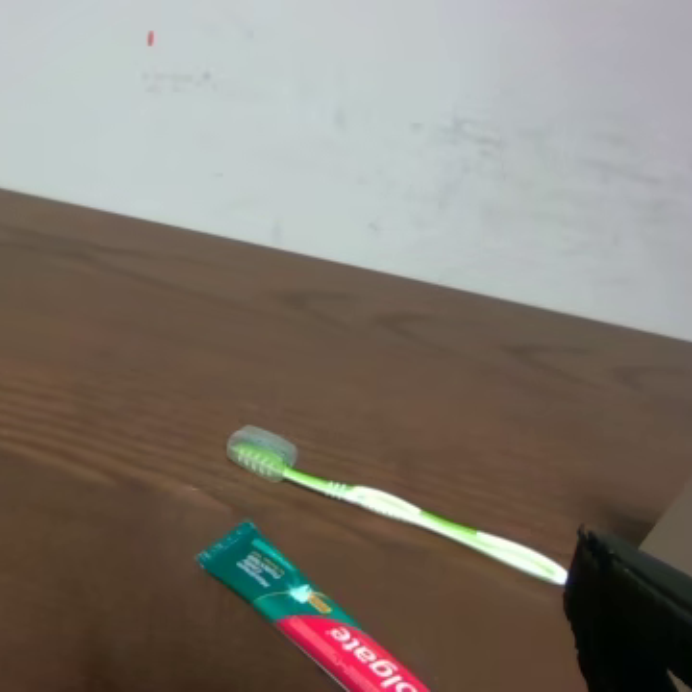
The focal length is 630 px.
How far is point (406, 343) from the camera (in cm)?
51.0
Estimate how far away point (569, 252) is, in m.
0.58
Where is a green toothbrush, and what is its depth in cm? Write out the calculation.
Pixel: (260, 450)
Opposite edges: (230, 438), (554, 583)
Span in the image = sqrt((554 - 230)**2 + (583 - 438)**2) = 355 px
True span ~ 18.8 cm
Depth = focal length * true span / span in the image = 630 * 18.8 / 355 = 33.4 cm
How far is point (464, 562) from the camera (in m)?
0.32
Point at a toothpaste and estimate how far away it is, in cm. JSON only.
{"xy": [243, 560], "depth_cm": 29.1}
